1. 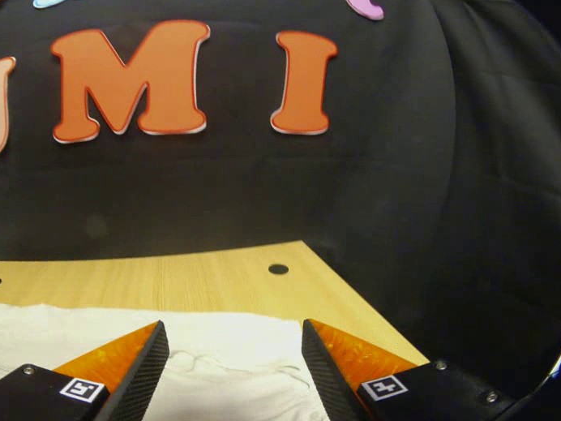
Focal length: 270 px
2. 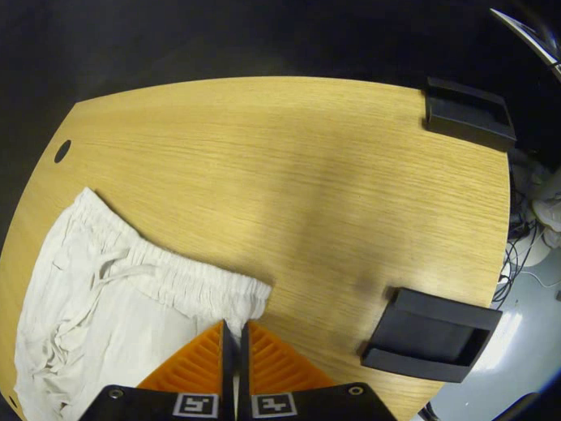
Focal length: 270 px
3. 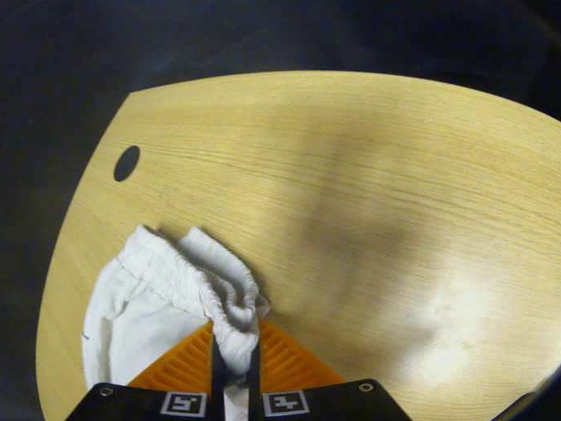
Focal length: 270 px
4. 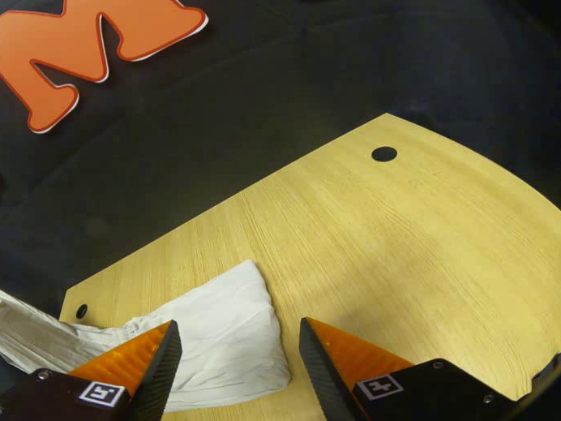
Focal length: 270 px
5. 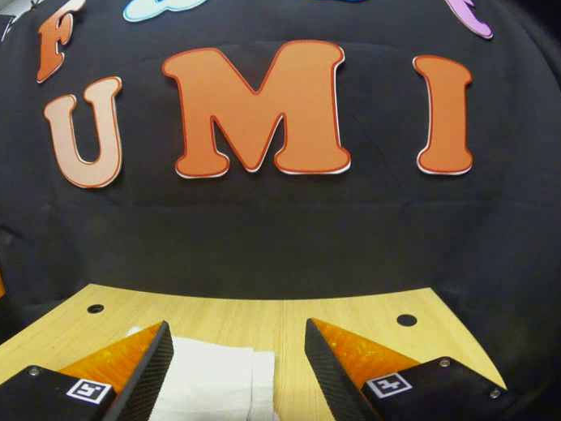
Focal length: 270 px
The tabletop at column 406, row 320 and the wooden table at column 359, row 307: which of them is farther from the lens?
the wooden table

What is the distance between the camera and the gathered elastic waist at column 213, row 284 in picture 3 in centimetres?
14.7 centimeters

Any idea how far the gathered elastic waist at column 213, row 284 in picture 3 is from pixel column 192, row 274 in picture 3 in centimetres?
1.9 centimeters

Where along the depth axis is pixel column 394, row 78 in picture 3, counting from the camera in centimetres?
19.4 centimeters

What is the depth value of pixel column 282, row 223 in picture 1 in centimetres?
77.3 centimeters

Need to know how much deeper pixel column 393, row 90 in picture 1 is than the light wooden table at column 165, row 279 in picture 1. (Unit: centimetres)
10.0 centimeters

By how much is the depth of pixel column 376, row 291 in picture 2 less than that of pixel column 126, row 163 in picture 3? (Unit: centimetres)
14.3 centimeters

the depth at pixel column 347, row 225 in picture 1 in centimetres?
82.3 centimeters

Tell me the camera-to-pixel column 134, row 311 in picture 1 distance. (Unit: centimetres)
43.4 centimeters

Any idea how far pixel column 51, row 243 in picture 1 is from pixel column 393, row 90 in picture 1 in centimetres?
111.9 centimeters

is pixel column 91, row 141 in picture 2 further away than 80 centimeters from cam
no

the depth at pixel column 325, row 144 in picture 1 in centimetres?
67.5 centimeters

